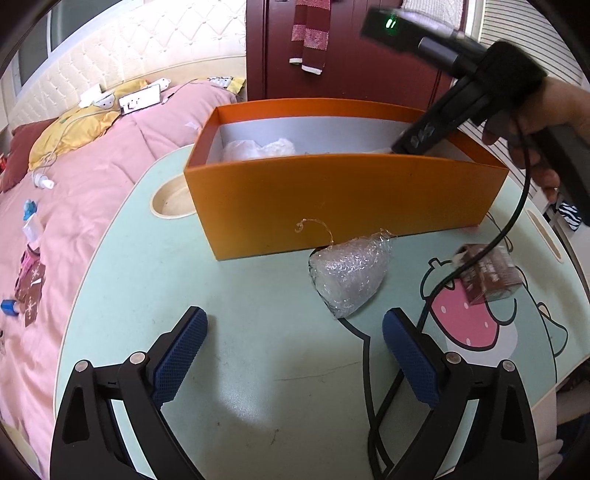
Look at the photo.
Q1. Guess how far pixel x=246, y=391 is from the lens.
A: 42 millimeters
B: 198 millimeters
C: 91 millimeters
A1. C: 91 millimeters

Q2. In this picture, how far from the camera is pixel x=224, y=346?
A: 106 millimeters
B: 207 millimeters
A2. A: 106 millimeters

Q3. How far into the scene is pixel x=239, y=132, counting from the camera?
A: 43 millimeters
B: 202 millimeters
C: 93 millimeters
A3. B: 202 millimeters

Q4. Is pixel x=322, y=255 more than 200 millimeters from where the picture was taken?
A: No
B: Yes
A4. A: No

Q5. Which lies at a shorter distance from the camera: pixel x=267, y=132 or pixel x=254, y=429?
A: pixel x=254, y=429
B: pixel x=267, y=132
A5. A: pixel x=254, y=429

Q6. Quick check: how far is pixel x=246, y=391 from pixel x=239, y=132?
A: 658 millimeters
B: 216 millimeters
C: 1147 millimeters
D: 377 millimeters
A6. B: 216 millimeters

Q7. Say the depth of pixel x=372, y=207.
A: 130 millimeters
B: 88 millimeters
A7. A: 130 millimeters

